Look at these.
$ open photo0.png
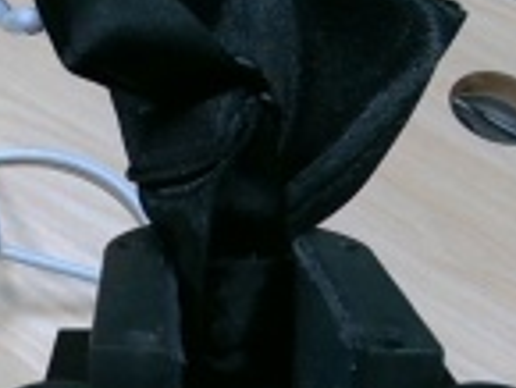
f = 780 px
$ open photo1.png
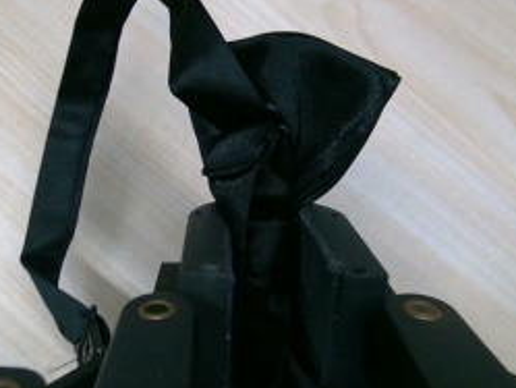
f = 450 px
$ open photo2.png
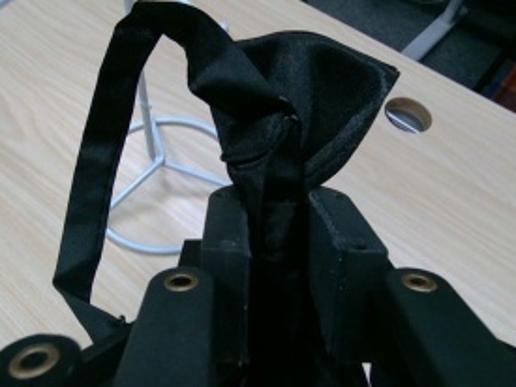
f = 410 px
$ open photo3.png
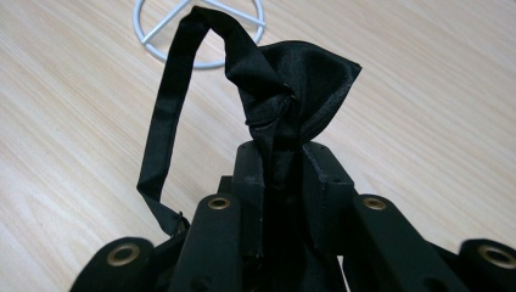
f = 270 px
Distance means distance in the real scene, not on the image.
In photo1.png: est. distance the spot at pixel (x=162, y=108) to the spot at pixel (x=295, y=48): 3.6 inches
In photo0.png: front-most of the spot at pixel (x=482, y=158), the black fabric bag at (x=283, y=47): The black fabric bag at (x=283, y=47)
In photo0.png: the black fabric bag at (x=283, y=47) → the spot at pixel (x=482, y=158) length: 12.1 inches
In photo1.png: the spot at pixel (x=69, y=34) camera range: 7.0 inches
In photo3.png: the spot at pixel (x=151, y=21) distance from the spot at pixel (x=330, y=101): 10.1 inches
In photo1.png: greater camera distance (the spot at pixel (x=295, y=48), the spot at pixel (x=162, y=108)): The spot at pixel (x=162, y=108)
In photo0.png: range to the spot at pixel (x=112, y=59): 3.6 inches
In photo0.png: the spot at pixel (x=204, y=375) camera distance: 3.7 inches
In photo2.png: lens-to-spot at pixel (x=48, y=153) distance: 13.8 inches
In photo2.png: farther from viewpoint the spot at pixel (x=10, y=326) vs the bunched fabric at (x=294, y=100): The spot at pixel (x=10, y=326)
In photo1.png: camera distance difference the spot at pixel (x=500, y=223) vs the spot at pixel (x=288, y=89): 3.3 inches
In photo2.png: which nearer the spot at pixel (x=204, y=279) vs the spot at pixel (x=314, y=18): The spot at pixel (x=204, y=279)
